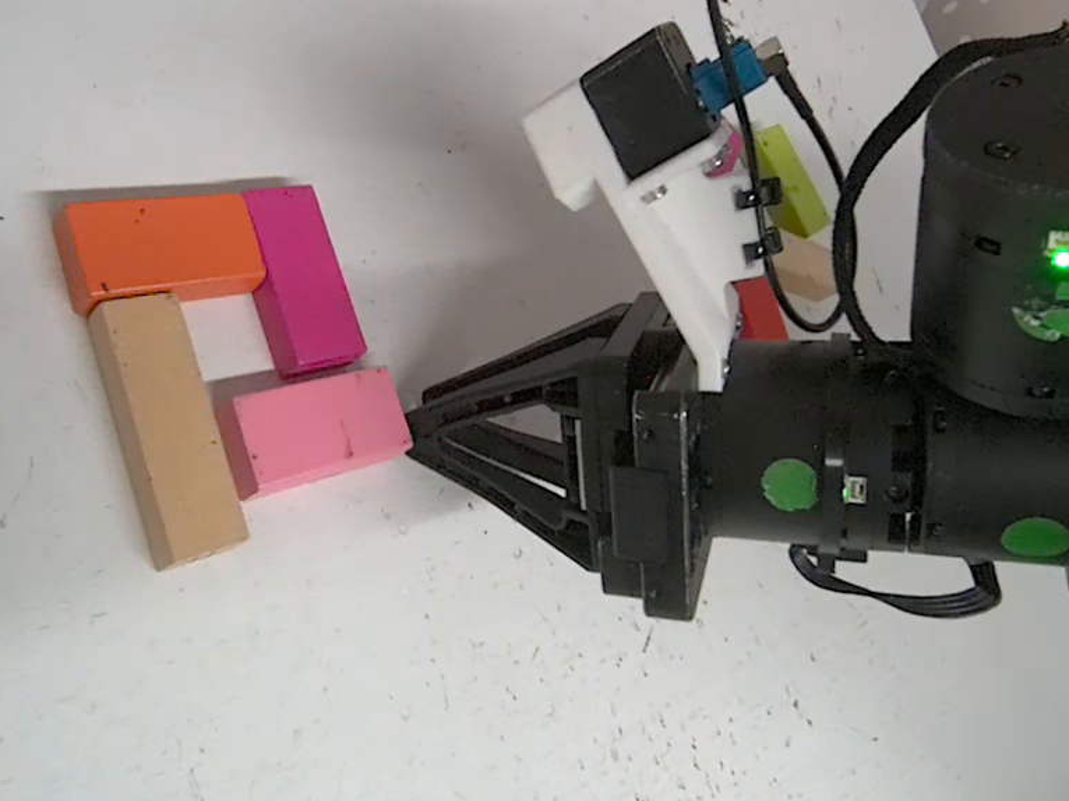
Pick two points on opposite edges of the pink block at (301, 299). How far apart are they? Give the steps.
Actual size ≈ 6.1 cm
Edge pixels: (267, 190), (324, 368)
Apparent size = √((324 − 267)² + (368 − 190)²) = 187 px
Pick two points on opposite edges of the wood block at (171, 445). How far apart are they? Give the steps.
Actual size ≈ 7.5 cm
Edge pixels: (130, 298), (203, 556)
Apparent size = √((203 − 130)² + (556 − 298)²) = 268 px
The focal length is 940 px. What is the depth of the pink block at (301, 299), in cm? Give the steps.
Depth = focal length × actual size / apparent size = 940 × 6.1 / 187 = 30.7 cm
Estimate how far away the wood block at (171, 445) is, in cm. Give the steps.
Depth = focal length × actual size / apparent size = 940 × 7.5 / 268 = 26.3 cm
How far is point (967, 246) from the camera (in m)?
0.206
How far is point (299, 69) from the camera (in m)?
0.368
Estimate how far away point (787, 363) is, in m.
0.267
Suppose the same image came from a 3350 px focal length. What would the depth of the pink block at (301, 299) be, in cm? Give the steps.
Depth = focal length × actual size / apparent size = 3350 × 6.1 / 187 = 109.3 cm
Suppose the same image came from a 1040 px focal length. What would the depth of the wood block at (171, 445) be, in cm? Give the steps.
Depth = focal length × actual size / apparent size = 1040 × 7.5 / 268 = 29.1 cm
